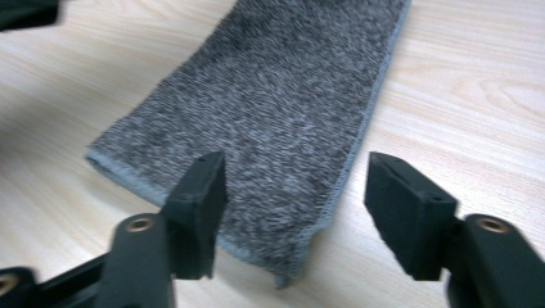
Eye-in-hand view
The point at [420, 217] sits 0.069 m from the camera.
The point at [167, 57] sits 0.242 m from the camera.
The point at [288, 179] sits 0.161 m from the camera.
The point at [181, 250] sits 0.070 m from the camera.
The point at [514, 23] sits 0.230 m from the camera.
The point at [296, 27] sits 0.228 m from the camera.
